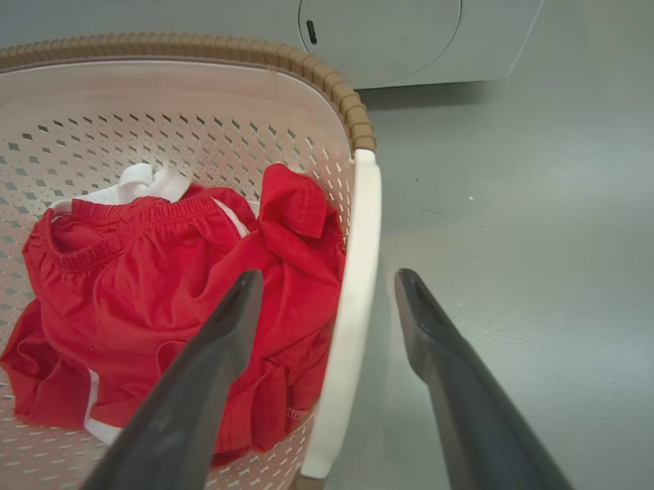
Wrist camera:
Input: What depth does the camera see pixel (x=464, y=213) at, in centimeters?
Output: ~28.0 centimeters
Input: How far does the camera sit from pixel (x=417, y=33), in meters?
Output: ~0.244 meters
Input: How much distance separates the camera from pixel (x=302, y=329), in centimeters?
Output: ~21.9 centimeters
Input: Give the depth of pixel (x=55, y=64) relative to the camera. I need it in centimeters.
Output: ~21.3 centimeters
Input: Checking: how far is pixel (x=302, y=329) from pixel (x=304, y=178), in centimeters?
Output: ~9.8 centimeters
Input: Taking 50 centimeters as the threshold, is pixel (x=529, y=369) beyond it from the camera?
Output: Nope
